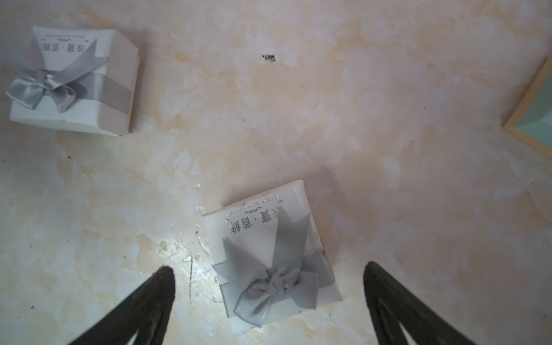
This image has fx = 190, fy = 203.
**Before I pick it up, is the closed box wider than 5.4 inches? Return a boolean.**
False

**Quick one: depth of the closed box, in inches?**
5.1

